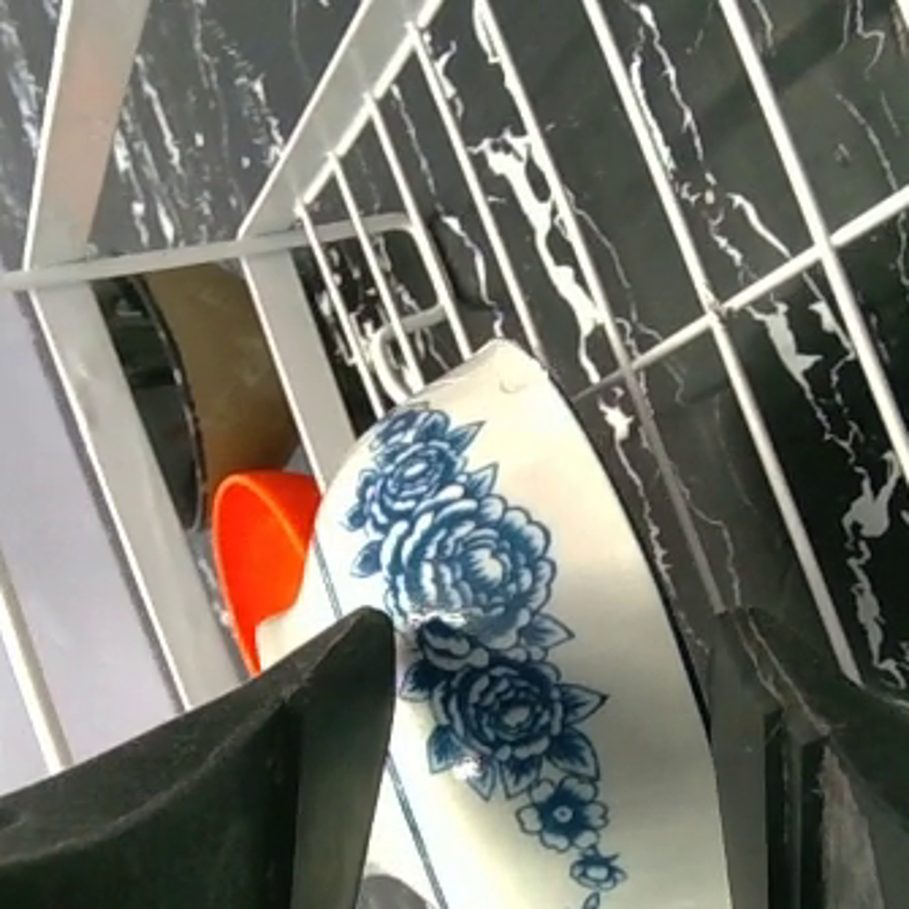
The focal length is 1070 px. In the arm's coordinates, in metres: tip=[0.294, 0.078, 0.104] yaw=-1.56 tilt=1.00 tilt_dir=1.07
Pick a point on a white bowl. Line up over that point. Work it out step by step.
White bowl: pixel (549, 780)
Where the gripper would land: (551, 626)
Error right in the image ≈ 0.008 m
Error up in the image ≈ -0.020 m
Image right, in the arm's axes = (cos(yaw), sin(yaw)) = (cos(-1.56), sin(-1.56)) = (0.011, -1.000)
Image up, in the arm's axes = (-sin(yaw), cos(yaw)) = (1.000, 0.011)
Move = error right × image right + error up × image up = 0.008 × (0.011, -1.000) + (-0.020) × (1.000, 0.011) = (-0.020, -0.008) m
Goal = tip + move = (0.294, 0.078) + (-0.020, -0.008) = (0.274, 0.070) m
Distance to move = √((-0.020)² + (-0.008)²) = 0.022 m
Lined up before moving (within 0.02 m)? 0.022 ≥ 0.02, so no
